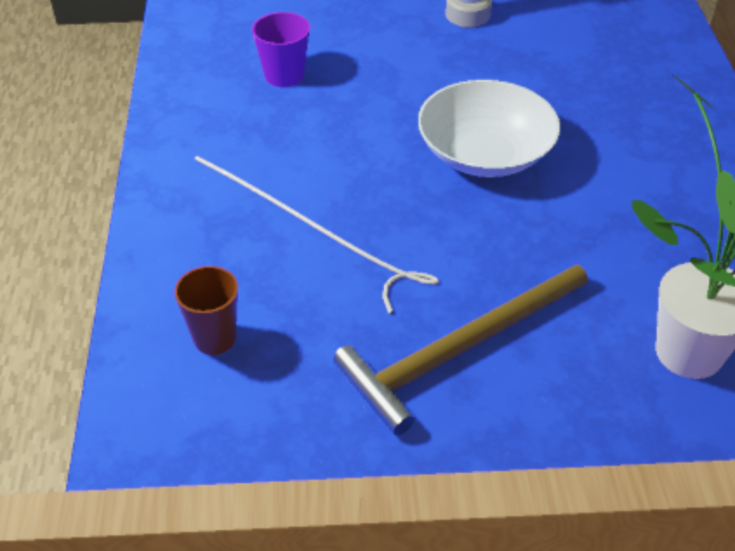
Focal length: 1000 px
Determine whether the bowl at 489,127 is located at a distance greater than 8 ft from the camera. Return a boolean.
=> false
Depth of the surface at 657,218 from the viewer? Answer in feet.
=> 3.1
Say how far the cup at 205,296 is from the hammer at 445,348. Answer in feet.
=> 0.9
